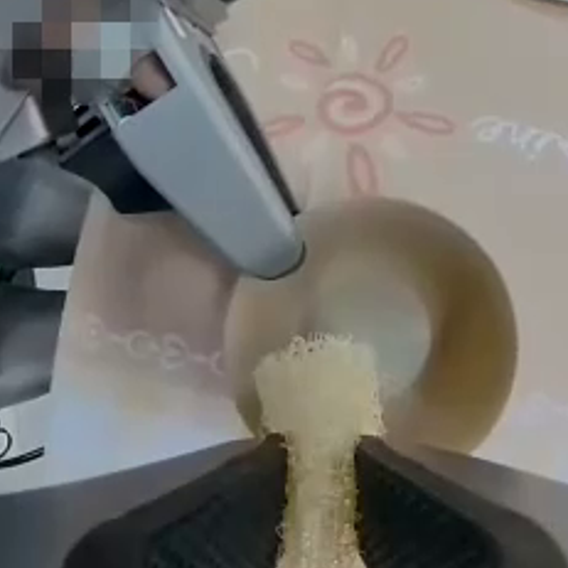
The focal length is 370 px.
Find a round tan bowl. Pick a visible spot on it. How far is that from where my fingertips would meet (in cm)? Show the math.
Where the fingertips would meet: at (295, 433), depth ≈ 10.7 cm
Round tan bowl: at (426, 318), depth ≈ 18.4 cm
Ahead = object depth - fingertip depth = 18.4 - 10.7 = 7.7 cm
Right of the fingertips ≈ 6.2 cm
Down from the fingertips ≈ -2.3 cm
Total distance = sqrt(ahead^2 + right^2 + down^2) = sqrt(7.7^2 + 6.2^2 + (-2.3)^2) = 10.1 cm
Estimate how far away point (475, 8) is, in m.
0.228
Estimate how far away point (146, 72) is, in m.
0.100
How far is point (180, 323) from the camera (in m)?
0.200
